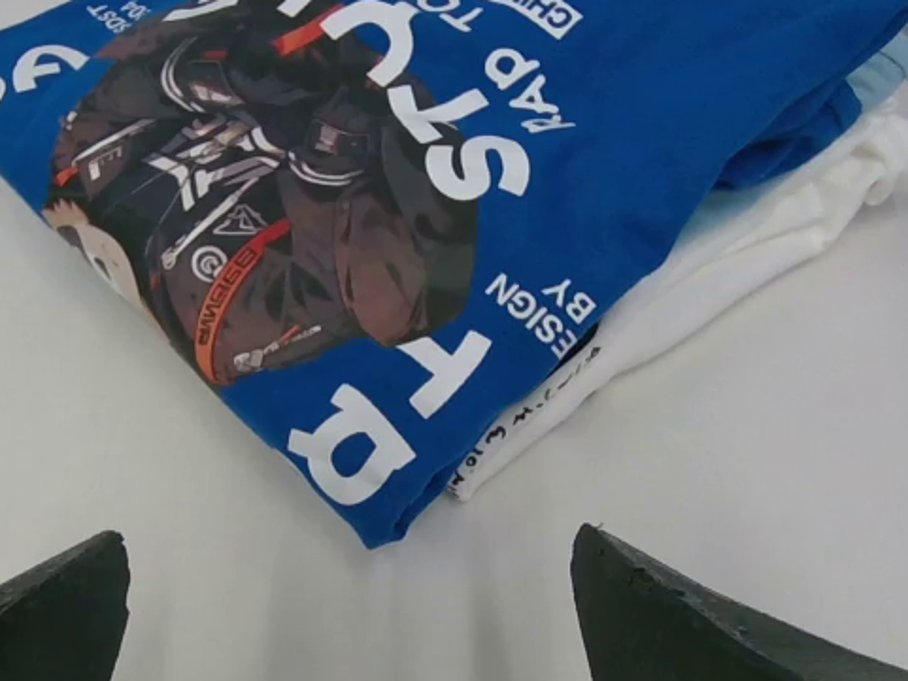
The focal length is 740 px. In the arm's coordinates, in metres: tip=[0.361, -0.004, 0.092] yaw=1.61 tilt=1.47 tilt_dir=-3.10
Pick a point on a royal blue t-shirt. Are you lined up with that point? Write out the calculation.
Royal blue t-shirt: at (374, 202)
Where the gripper would land if it went straight down: (377, 669)
Error right in the picture ≈ 0.005 m
Error up in the picture ≈ 0.108 m
Picture right, in the arm's axes = (cos(yaw), sin(yaw)) = (cos(1.61), sin(1.61)) = (-0.039, 0.999)
Picture up, in the arm's axes = (-sin(yaw), cos(yaw)) = (-0.999, -0.039)
Move = error right × picture right + error up × picture up = 0.005 × (-0.039, 0.999) + 0.108 × (-0.999, -0.039) = (-0.108, 0.001) m
Target = tip + move = (0.361, -0.004) + (-0.108, 0.001) = (0.253, -0.003) m
Distance to move = √((-0.108)² + 0.001²) = 0.108 m
Lined up (within 0.02 m)? 0.108 ≥ 0.02, so no
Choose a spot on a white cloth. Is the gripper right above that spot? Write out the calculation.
White cloth: at (746, 236)
Where the gripper would land if it went straight down: (377, 669)
Error right in the picture ≈ 0.126 m
Error up in the picture ≈ 0.127 m
Picture right, in the arm's axes = (cos(yaw), sin(yaw)) = (cos(1.61), sin(1.61)) = (-0.039, 0.999)
Picture up, in the arm's axes = (-sin(yaw), cos(yaw)) = (-0.999, -0.039)
Move = error right × picture right + error up × picture up = 0.126 × (-0.039, 0.999) + 0.127 × (-0.999, -0.039) = (-0.132, 0.121) m
Target = tip + move = (0.361, -0.004) + (-0.132, 0.121) = (0.229, 0.117) m
Distance to move = √((-0.132)² + 0.121²) = 0.179 m
Lined up (within 0.02 m)? 0.179 ≥ 0.02, so no
